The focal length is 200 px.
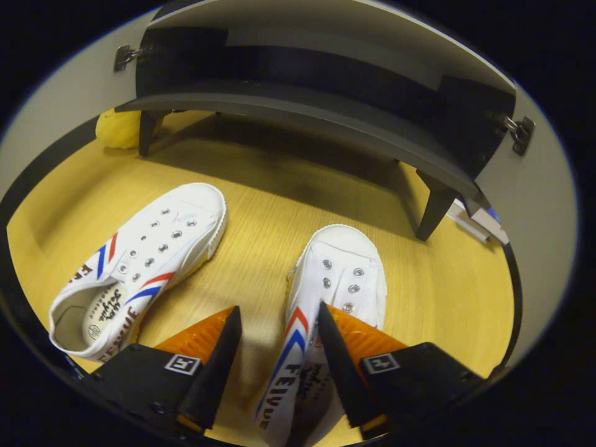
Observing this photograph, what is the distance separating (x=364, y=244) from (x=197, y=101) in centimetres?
21.6

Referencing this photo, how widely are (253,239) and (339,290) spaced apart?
9.1cm

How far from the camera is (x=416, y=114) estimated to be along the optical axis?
0.301 m

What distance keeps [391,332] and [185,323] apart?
172 millimetres

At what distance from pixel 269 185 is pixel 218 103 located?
0.409ft

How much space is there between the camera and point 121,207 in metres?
0.161

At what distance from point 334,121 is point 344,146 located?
254mm

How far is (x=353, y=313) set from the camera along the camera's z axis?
119mm

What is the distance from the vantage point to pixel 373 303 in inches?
4.91

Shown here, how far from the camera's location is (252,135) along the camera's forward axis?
0.320 meters

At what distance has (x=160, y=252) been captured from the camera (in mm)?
107

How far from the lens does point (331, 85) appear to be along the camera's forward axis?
1.011ft

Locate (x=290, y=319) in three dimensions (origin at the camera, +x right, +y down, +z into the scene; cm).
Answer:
(-0.4, 6.7, 11.0)

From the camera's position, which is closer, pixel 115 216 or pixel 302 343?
pixel 302 343

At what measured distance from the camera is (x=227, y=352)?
0.272 ft

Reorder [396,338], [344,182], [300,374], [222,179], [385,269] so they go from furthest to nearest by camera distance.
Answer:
[344,182], [222,179], [385,269], [396,338], [300,374]

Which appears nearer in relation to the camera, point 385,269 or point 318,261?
point 318,261

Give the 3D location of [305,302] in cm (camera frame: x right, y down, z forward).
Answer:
(0.6, 5.7, 11.7)

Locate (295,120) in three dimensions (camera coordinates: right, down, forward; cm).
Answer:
(0.0, -9.4, 13.9)

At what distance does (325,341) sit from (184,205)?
154 mm

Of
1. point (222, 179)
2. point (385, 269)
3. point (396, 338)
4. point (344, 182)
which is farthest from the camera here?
point (344, 182)

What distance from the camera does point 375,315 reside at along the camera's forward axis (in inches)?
4.68

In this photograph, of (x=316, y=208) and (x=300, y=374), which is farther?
(x=316, y=208)
